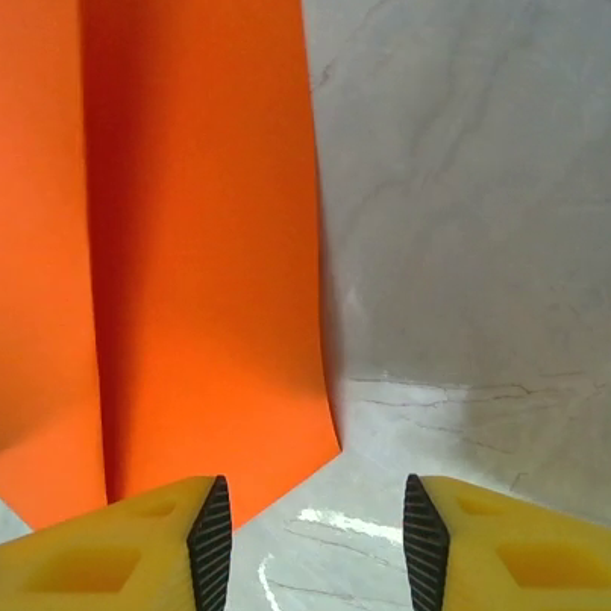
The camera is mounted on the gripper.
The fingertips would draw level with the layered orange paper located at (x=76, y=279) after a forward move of 5.3 centimeters.
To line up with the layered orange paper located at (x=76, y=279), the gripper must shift left.
